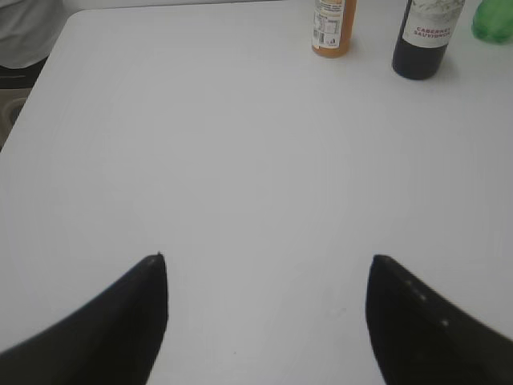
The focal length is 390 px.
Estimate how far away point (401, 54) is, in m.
0.462
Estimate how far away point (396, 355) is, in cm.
9.8
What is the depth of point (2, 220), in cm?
36.2
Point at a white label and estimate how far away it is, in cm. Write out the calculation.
Location: (431, 20)
Edge pixels: (409, 13), (453, 27)
Apparent size = sqrt((453 - 409)^2 + (27 - 13)^2) = 46 px
Physical size: about 4.8 cm
Distance = focal length * physical size / apparent size = 390 * 4.8 / 46 = 40.7 cm
